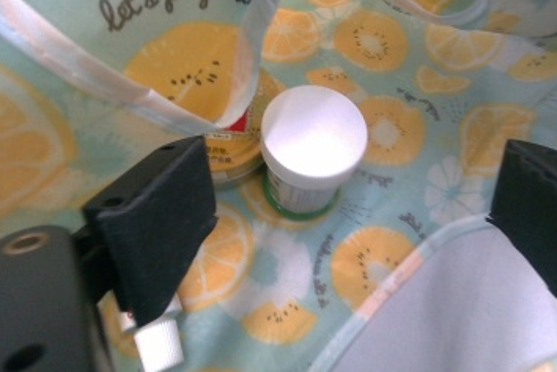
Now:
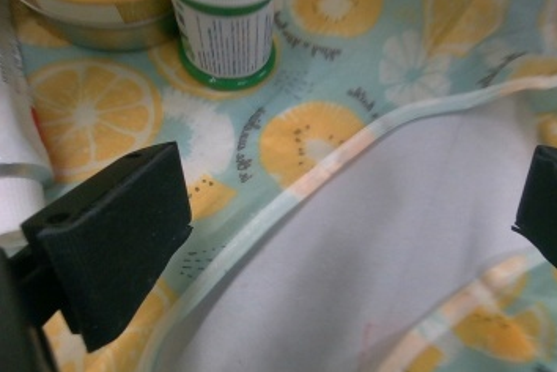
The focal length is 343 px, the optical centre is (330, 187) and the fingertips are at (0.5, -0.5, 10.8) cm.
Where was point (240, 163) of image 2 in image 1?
[317, 288]
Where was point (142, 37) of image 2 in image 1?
[237, 181]
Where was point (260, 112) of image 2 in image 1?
[329, 239]
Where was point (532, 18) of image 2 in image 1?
[553, 139]
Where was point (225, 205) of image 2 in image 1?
[310, 329]
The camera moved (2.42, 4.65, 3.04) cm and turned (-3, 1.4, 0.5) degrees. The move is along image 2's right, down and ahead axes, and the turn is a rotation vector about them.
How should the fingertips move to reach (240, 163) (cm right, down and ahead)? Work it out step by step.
Same point in image 1: (317, 288)
Lens distortion: small
Corrected for the turn = (317, 288) rotated by (3, -1.4, -0.5) degrees = (310, 269)
Disparity in y = 269 − 163 = 106 px
Pixels from centre = 269 − 187 = 82 px
Depth = (focal length × move down − pixels from centre × move ahead) / disparity = (343 × 4.65 − 82 × 3.04) / 106 = (1594.95 − 249.28) / 106 = 1345.67 / 106 = 12.7 cm
Right of the camera = (x − centre x) × depth / focal length = (240 − 330) × 12.7 / 343 = -3.3 cm
Down from the camera = (y − centre y) × depth / focal length = (163 − 187) × 12.7 / 343 = -0.9 cm
From the fingertips = (right, down, depth) − fingertips = (-3.3, -0.9, 12.7) − (0.5, -0.5, 10.8) = (-3.8, -0.4, 1.9) cm
Would closing now pinch that exact spot? no
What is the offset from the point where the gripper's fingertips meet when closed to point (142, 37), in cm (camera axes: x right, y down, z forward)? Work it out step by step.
Same point in image 1: (237, 181)
Lens distortion: small
Corrected for the turn = (237, 181) rotated by (3, -1.4, -0.5) degrees = (228, 164)
Disparity in y = 164 − 37 = 127 px
Pixels from centre = 164 − 187 = -23 px
Depth = (focal length × move down − pixels from centre × move ahead) / disparity = (343 × 4.65 − (-23) × 3.04) / 127 = (1594.95 − (-69.92)) / 127 = 1664.87 / 127 = 13.1 cm
Right of the camera = (x − centre x) × depth / focal length = (142 − 330) × 13.1 / 343 = -7.2 cm
Down from the camera = (y − centre y) × depth / focal length = (37 − 187) × 13.1 / 343 = -5.7 cm
From the fingertips = (right, down, depth) − fingertips = (-7.2, -5.7, 13.1) − (0.5, -0.5, 10.8) = (-7.7, -5.2, 2.3) cm
Would closing now pinch that exact spot? no
